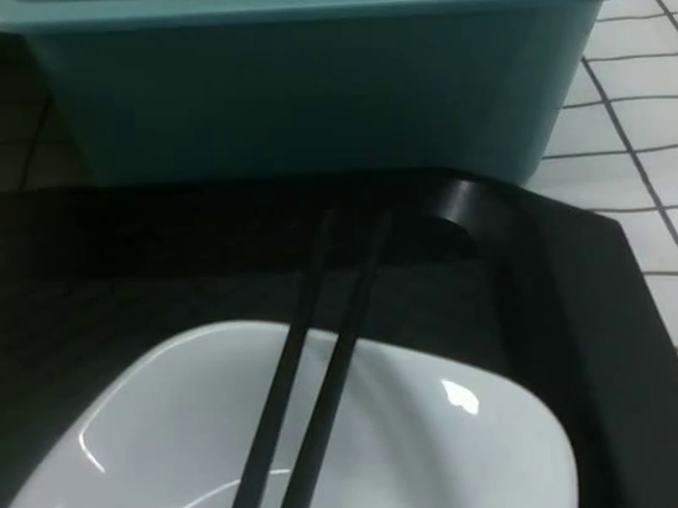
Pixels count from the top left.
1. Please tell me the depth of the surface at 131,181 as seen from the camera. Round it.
42 cm.
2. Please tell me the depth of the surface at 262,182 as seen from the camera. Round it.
42 cm.
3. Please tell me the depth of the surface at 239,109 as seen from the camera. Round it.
39 cm.
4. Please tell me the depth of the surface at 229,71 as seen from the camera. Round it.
38 cm.
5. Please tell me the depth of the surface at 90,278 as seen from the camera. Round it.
39 cm.
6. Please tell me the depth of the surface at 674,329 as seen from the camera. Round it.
36 cm.
